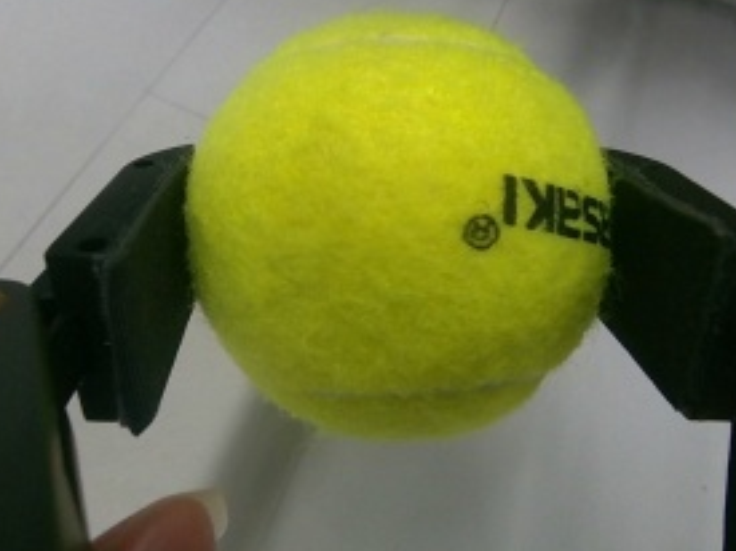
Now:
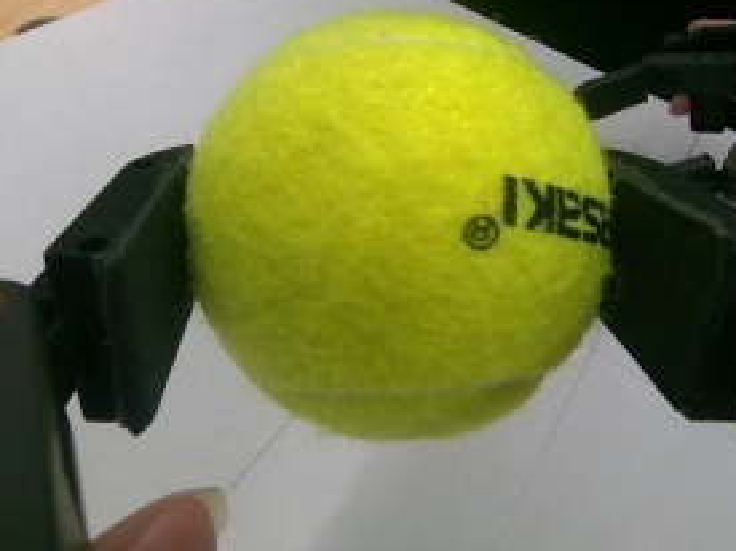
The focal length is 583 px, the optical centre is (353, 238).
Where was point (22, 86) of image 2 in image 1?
out of view
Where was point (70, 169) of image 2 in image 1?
out of view
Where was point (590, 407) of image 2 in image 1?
hidden
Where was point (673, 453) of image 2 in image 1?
hidden
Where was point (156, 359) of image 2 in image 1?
on the gripper
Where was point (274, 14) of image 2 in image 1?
out of view
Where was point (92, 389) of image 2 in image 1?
on the gripper
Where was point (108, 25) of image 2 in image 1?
out of view
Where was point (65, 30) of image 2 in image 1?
out of view
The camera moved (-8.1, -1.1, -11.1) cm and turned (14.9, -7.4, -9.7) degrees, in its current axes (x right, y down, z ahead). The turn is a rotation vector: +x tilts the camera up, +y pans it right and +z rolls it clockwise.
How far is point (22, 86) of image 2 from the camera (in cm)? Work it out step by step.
Match in image 1: out of view, so can't triangulate
Depth ≈ 34.4 cm
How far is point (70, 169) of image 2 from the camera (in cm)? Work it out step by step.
Match in image 1: out of view, so can't triangulate
Depth ≈ 30.5 cm
